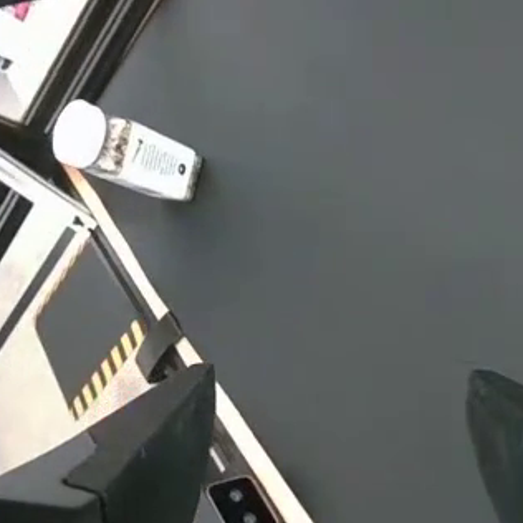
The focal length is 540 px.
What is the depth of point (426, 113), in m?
0.34
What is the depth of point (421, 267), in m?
0.33
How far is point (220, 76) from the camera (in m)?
0.45
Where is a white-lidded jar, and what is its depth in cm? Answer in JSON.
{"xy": [103, 144], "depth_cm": 37.1}
